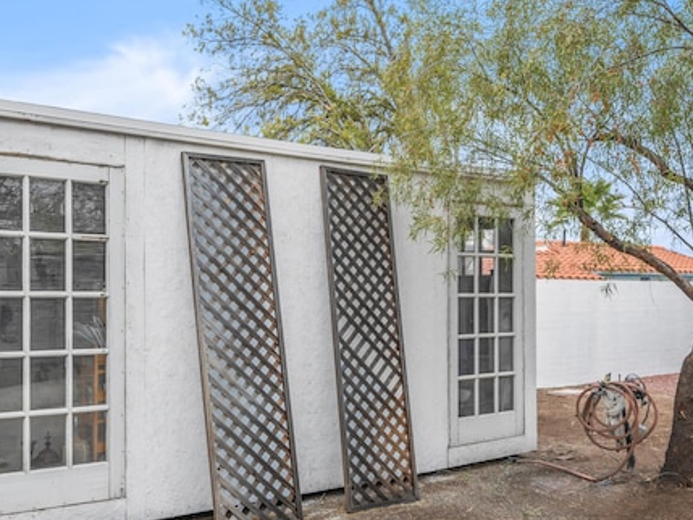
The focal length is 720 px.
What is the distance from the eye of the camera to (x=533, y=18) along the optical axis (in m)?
4.85

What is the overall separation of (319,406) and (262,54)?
323 inches

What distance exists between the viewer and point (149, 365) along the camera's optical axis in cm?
483

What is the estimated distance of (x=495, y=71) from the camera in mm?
4942

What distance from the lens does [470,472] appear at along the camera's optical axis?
19.9 feet

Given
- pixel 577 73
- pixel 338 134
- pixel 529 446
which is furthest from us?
pixel 338 134

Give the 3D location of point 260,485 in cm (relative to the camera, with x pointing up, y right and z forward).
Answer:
(-149, -56, 482)

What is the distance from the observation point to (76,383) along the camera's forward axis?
4.59 metres

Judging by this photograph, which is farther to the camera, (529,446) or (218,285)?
(529,446)

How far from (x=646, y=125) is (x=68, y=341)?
4.24m

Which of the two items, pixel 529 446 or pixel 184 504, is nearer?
pixel 184 504

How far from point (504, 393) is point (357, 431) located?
1.72m

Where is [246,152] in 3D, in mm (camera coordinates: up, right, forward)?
(768, -710, 5252)

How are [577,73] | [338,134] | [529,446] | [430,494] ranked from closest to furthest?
[577,73] < [430,494] < [529,446] < [338,134]

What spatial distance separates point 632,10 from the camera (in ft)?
14.6

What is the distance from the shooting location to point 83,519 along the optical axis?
4.55 meters

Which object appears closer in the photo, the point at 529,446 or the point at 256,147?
the point at 256,147

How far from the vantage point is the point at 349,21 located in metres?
11.8

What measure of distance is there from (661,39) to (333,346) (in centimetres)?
312

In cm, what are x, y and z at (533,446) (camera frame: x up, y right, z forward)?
(-174, 175, 660)

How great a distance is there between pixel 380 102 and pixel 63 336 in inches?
313

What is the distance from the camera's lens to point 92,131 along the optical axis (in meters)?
4.69

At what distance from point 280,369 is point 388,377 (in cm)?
96
